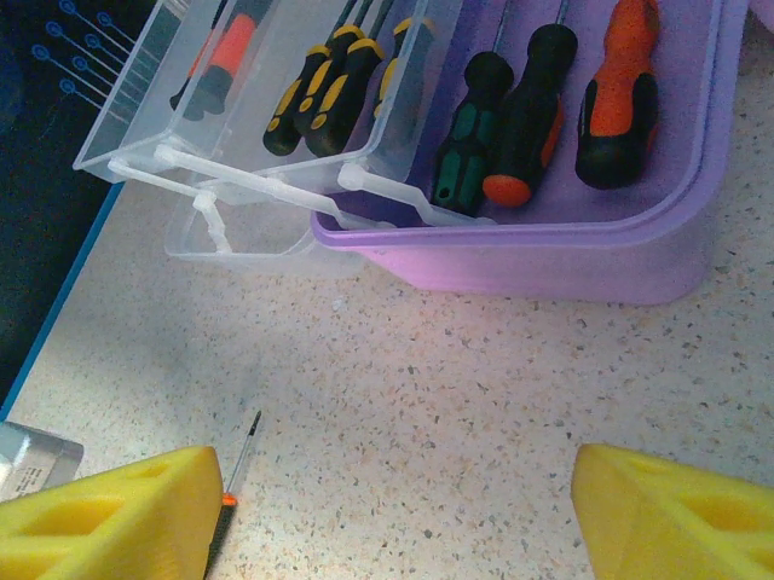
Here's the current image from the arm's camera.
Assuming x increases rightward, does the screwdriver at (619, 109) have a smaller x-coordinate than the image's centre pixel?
no
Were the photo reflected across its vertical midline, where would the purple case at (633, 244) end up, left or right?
left
